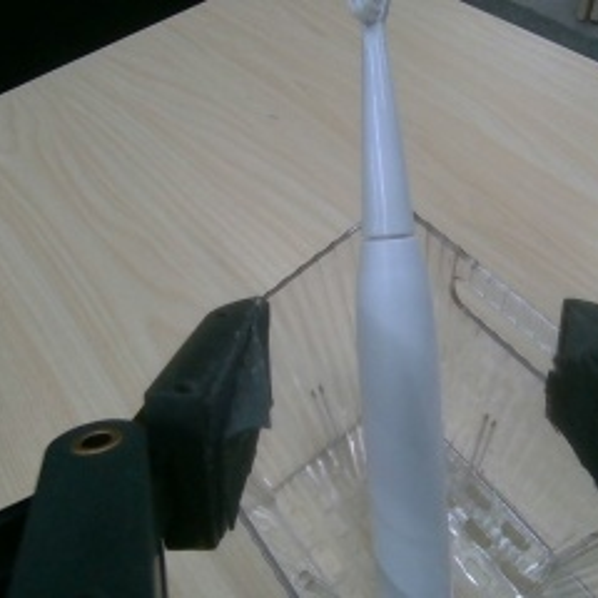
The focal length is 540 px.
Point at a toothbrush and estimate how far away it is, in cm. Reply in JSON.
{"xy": [394, 305], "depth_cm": 14.0}
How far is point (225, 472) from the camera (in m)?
0.073
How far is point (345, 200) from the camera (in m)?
0.329
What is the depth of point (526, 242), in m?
0.300
